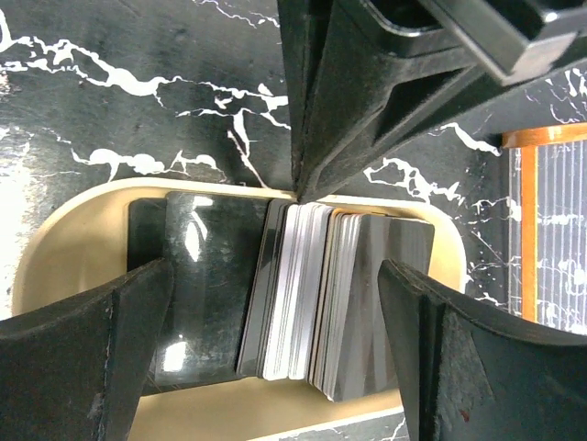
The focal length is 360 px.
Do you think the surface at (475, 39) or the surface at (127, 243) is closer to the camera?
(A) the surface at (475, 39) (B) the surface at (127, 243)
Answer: A
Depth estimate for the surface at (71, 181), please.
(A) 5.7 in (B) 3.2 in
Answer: A
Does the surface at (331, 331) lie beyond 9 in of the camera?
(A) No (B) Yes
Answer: A
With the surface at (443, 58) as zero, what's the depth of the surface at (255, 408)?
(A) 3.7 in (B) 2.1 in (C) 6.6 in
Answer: A
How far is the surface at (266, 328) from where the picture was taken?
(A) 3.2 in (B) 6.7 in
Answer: B
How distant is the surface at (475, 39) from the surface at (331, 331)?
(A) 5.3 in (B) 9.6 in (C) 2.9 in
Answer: A
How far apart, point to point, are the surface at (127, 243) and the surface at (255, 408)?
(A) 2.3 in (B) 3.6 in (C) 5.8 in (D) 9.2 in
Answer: B
